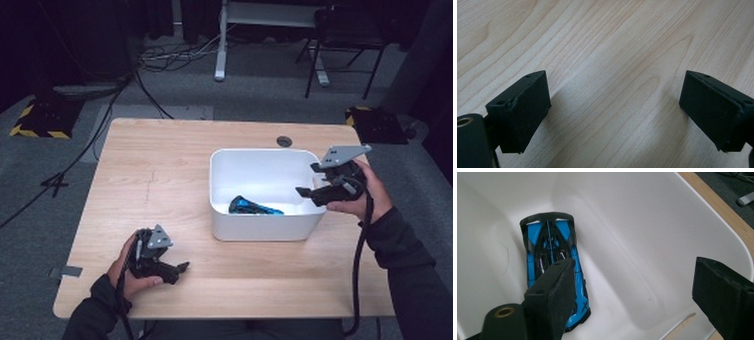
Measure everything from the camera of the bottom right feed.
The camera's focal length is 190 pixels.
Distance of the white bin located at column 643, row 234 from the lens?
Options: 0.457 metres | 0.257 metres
0.257 metres
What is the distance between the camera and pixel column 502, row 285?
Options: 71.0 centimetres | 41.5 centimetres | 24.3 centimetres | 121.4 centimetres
24.3 centimetres
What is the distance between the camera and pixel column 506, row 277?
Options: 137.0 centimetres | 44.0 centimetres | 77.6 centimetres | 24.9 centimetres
24.9 centimetres
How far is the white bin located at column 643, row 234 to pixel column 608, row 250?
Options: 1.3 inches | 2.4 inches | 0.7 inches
2.4 inches
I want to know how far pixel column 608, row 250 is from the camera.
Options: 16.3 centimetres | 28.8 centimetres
28.8 centimetres
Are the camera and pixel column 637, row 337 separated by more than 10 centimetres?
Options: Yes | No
Yes
